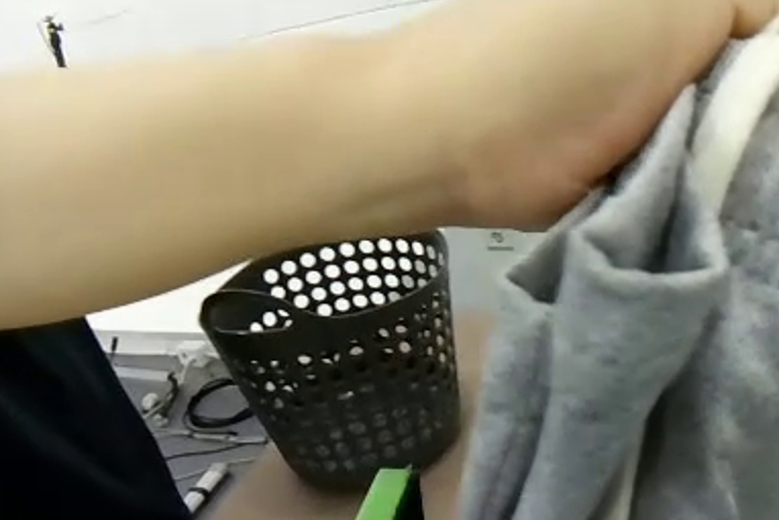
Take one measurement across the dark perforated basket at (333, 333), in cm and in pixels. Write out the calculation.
Actual size ≈ 21.0 cm
Edge pixels: (235, 377), (454, 353)
Apparent size = √((454 − 235)² + (377 − 353)²) = 220 px
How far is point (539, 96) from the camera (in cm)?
14.8
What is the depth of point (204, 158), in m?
0.16
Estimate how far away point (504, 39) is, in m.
0.15
